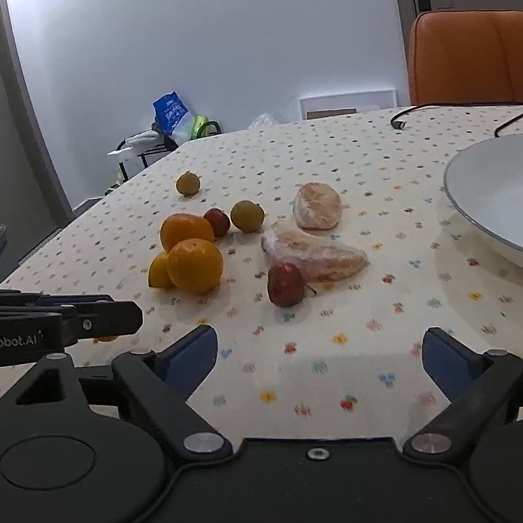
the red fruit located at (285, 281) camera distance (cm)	22.6
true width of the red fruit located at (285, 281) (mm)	22
